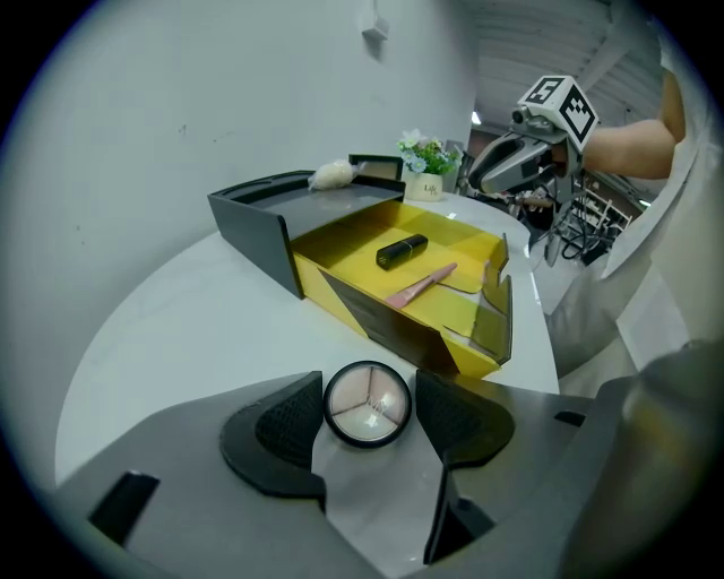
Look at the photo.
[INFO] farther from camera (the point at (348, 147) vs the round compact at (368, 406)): the point at (348, 147)
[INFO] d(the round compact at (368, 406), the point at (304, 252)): 18.0 centimetres
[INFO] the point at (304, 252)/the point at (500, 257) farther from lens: the point at (304, 252)
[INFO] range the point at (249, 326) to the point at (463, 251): 27.4 centimetres
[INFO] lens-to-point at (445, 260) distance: 21.3 centimetres
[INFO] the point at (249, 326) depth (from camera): 13.2 centimetres
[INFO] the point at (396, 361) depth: 11.7 centimetres
